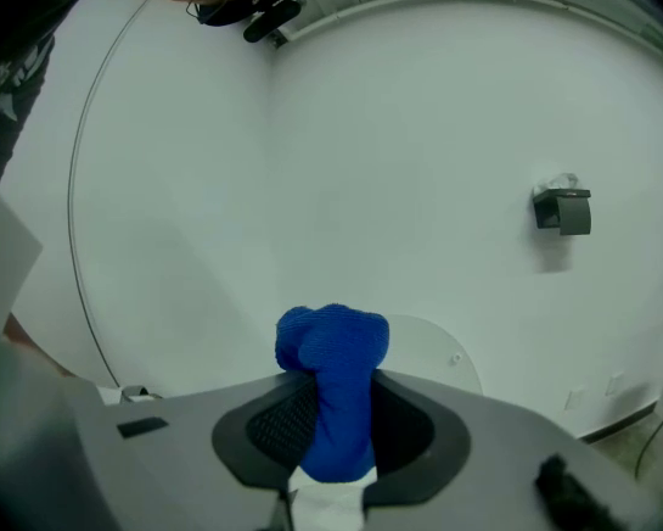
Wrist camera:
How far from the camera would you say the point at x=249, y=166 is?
The camera is 79.0cm from the point at x=249, y=166.
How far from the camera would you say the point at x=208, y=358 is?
The camera is 51.9cm from the point at x=208, y=358.
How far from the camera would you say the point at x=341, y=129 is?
The camera is 70.0cm from the point at x=341, y=129.
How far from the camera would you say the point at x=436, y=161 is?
The camera is 53.4cm from the point at x=436, y=161.
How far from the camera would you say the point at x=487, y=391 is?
The camera is 43.4cm from the point at x=487, y=391.
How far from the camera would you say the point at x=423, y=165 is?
The camera is 55.4cm from the point at x=423, y=165.
